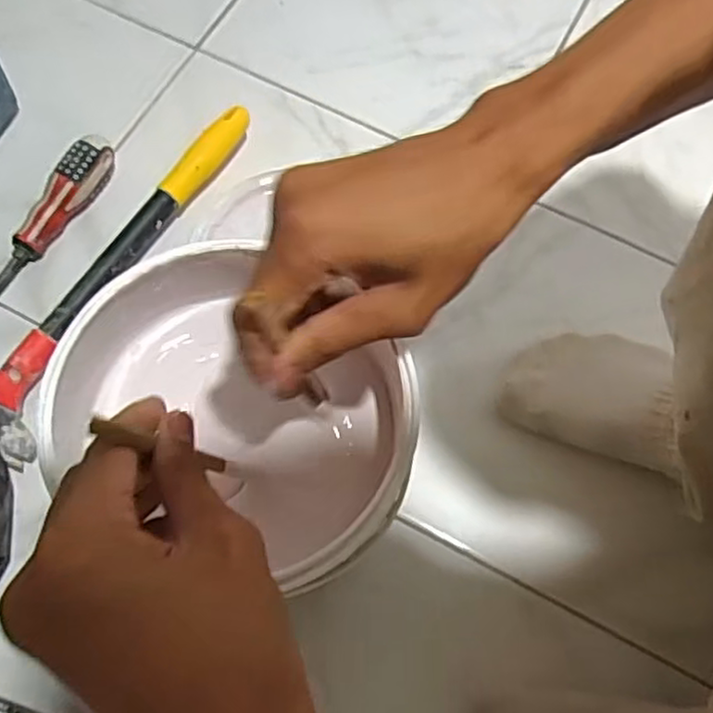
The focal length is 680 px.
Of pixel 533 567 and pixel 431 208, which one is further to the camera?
pixel 533 567

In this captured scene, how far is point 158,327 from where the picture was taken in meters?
0.397

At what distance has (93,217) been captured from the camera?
1.889 ft

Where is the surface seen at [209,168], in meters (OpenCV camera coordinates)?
(-0.122, -0.157, 0.568)

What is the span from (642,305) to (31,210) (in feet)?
1.679

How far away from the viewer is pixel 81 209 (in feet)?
1.858

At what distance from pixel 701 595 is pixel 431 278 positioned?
37.2 cm

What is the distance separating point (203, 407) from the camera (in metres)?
0.383

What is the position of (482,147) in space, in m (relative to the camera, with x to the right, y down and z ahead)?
(0.048, -0.080, 0.267)

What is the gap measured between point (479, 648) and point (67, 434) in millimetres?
305

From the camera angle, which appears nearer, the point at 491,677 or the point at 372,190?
the point at 372,190

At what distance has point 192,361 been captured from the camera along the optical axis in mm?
393

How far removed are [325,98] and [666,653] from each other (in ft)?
1.760

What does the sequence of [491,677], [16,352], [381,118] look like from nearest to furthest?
[491,677] → [16,352] → [381,118]

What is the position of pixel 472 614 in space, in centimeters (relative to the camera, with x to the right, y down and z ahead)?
(8.1, 18.0, 47.3)

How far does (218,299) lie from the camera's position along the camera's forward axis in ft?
1.340

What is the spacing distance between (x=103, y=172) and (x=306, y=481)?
0.354m

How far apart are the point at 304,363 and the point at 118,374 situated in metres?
0.155

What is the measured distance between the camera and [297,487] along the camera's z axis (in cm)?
36.6

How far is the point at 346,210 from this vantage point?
0.256 meters

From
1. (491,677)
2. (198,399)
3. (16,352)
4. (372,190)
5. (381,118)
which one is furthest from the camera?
(381,118)

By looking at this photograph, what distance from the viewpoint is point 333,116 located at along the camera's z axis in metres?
0.637
